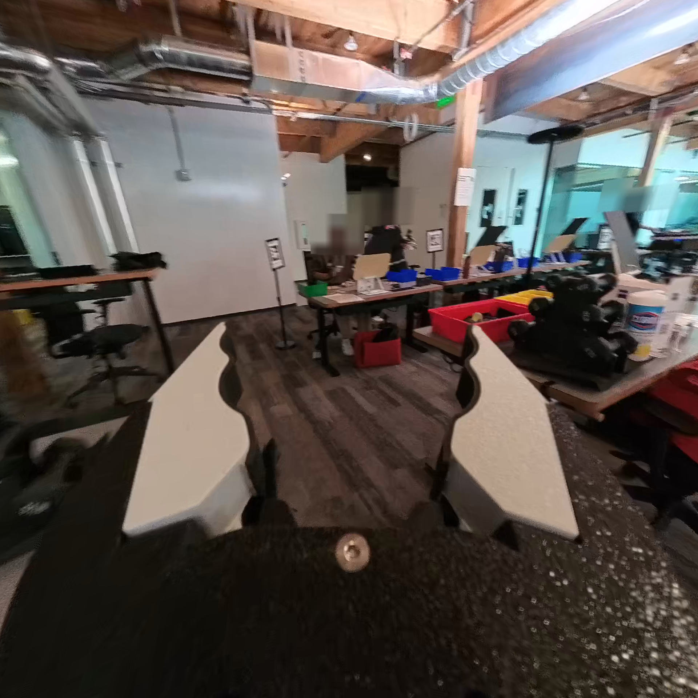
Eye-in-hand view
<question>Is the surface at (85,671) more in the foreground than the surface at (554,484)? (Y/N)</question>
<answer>Y</answer>
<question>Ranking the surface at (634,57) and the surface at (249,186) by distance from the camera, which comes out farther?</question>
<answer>The surface at (249,186)</answer>
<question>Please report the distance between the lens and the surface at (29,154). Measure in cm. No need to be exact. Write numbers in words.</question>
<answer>Three hundred centimetres</answer>
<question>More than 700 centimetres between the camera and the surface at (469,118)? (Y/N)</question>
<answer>N</answer>
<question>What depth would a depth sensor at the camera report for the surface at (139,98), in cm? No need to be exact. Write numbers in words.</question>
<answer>Three hundred forty-three centimetres</answer>
